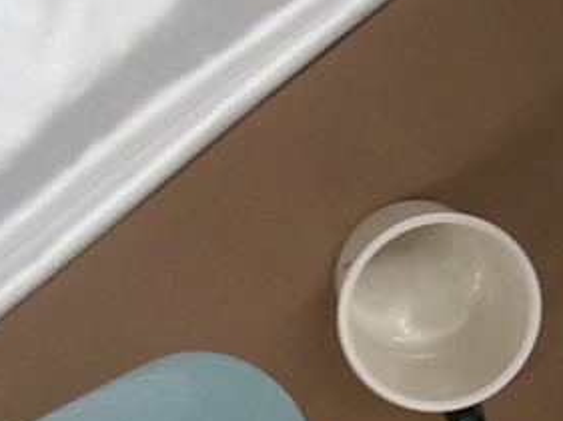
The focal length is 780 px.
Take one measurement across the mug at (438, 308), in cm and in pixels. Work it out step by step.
Actual span ~ 9.6 cm
Opposite edges: (438, 205), (438, 411)
Span in the image = 411 - 205 = 206 px
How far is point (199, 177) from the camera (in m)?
0.420
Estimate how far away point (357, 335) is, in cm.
42.6
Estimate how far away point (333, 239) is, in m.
0.432
